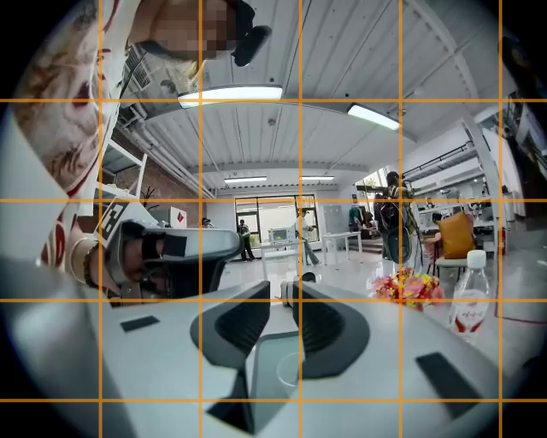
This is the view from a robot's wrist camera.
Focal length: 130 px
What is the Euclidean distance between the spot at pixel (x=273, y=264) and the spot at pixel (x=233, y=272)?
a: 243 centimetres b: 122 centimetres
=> b: 122 centimetres
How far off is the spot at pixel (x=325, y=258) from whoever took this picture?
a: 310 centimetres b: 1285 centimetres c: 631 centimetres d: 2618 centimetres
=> a: 310 centimetres
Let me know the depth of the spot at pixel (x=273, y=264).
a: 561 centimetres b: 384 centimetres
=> b: 384 centimetres
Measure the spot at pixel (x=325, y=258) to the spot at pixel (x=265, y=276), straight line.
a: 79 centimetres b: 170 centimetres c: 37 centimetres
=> b: 170 centimetres
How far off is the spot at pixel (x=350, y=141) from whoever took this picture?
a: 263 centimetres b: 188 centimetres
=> a: 263 centimetres
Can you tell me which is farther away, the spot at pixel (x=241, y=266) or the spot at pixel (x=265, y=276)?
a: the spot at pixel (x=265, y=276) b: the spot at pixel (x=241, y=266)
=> b: the spot at pixel (x=241, y=266)
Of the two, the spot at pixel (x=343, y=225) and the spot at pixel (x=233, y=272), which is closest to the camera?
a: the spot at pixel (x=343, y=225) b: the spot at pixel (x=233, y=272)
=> b: the spot at pixel (x=233, y=272)
